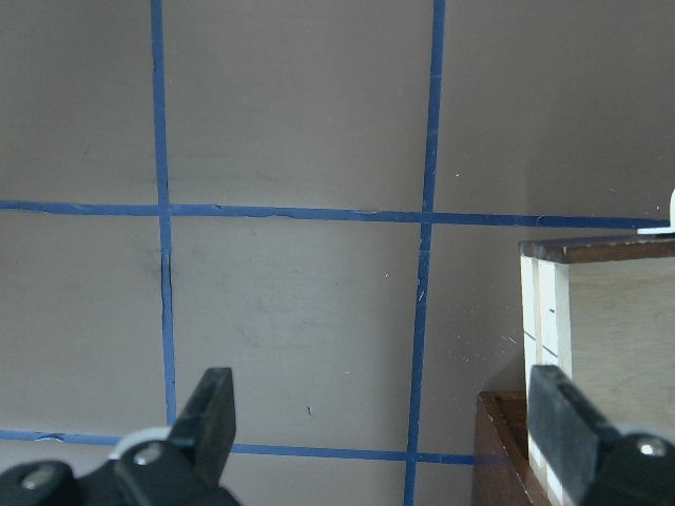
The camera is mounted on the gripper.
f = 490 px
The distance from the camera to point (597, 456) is 11 centimetres.
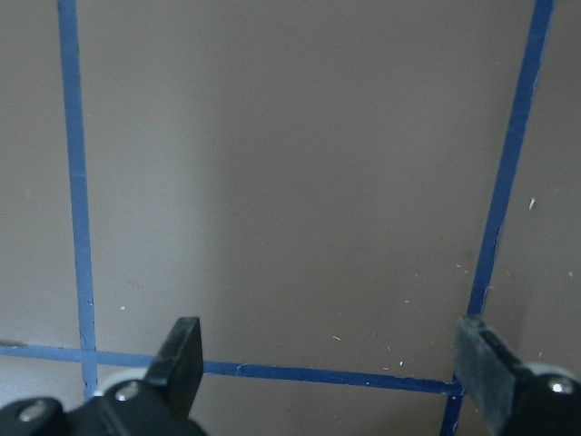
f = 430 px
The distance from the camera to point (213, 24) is 22 centimetres.
